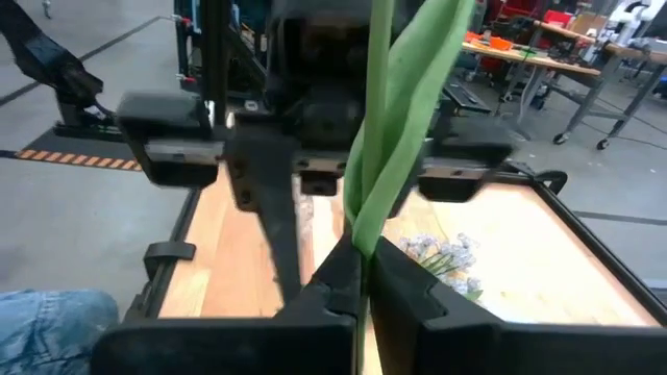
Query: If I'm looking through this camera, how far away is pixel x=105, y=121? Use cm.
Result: Close to 63.8 centimeters.
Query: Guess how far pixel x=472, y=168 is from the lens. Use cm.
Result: About 17.2 centimeters from the camera.
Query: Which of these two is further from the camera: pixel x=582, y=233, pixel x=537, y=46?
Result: Pixel x=537, y=46 is deeper.
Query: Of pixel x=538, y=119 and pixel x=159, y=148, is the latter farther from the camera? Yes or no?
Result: No.
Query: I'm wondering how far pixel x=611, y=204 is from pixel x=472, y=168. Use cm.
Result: Roughly 319.8 centimeters in a straight line.
